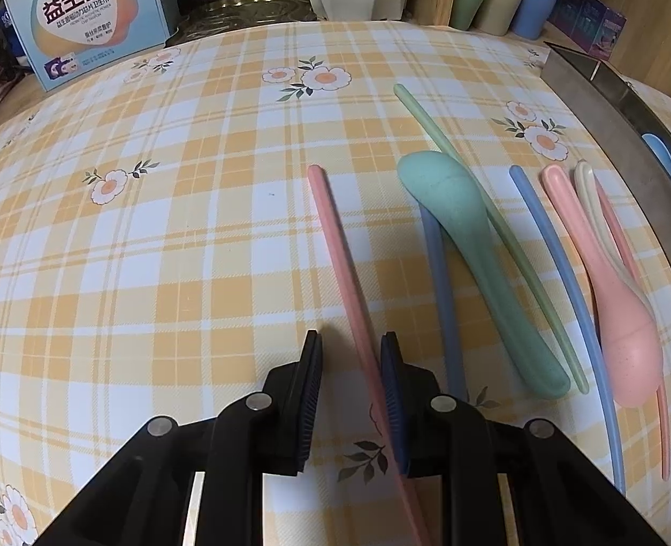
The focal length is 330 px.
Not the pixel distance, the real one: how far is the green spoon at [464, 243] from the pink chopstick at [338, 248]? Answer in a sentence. distance from the green spoon at [464, 243] to the pink chopstick at [338, 248] is roughly 5.8 centimetres
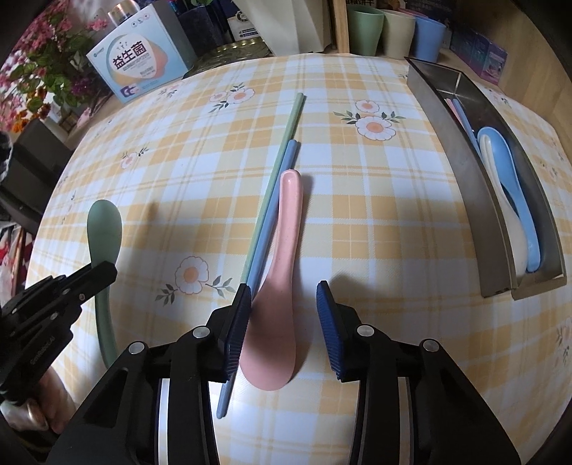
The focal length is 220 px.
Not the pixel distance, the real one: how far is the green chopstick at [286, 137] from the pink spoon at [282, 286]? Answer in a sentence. distance from the green chopstick at [286, 137] to the pink spoon at [282, 286] is roughly 13.3 centimetres
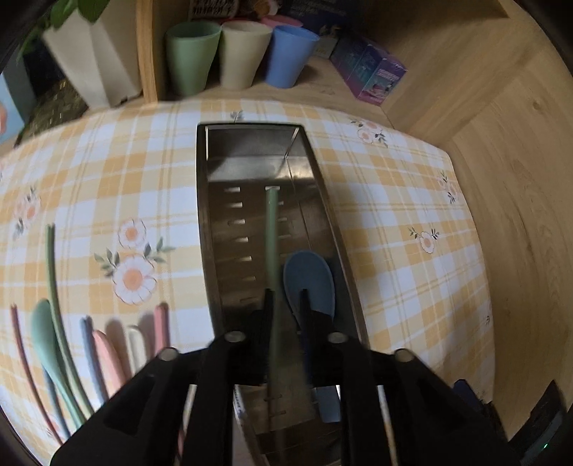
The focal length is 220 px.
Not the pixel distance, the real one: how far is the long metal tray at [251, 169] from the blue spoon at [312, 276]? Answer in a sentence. distance from the long metal tray at [251, 169] to the blue spoon at [312, 276] is roughly 11.6 centimetres
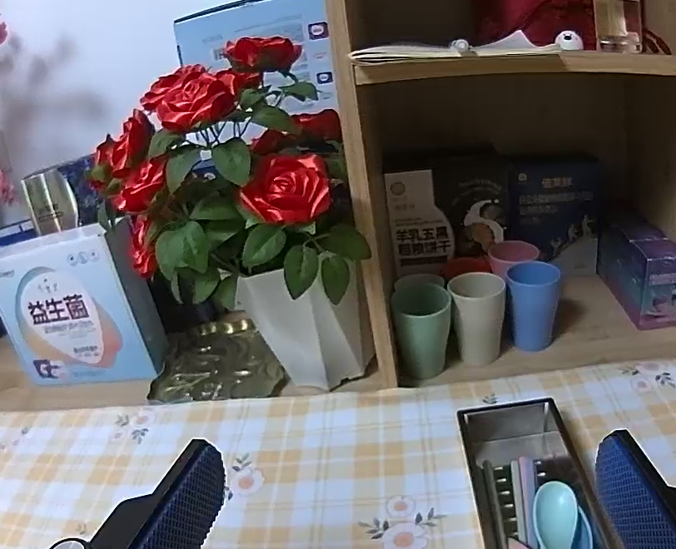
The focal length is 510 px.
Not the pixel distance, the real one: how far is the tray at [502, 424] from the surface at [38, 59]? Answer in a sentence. distance from the tray at [502, 424] to the surface at [38, 59] is roughly 101.7 centimetres
